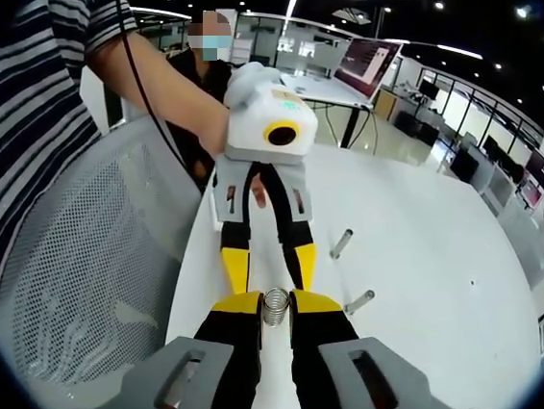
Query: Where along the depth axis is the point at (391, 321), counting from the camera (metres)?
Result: That's 0.219 metres.
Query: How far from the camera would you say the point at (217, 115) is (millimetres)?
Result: 204 millimetres or so.
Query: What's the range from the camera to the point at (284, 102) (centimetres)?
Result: 13.8 centimetres.
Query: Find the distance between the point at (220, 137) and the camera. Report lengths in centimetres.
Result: Estimated at 20.4 centimetres.
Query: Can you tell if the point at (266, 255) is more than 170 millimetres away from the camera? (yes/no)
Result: Yes.
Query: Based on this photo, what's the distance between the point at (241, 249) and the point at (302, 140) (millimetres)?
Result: Close to 101 millimetres.
